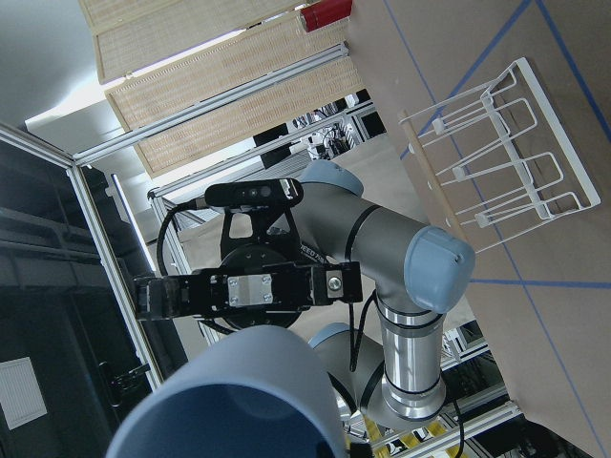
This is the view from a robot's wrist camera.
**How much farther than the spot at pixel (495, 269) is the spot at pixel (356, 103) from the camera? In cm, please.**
100.7 centimeters

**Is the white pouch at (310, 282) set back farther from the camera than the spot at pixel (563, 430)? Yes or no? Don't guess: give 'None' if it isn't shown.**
None

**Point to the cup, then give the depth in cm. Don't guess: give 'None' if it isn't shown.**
(239, 401), 23.0 centimeters

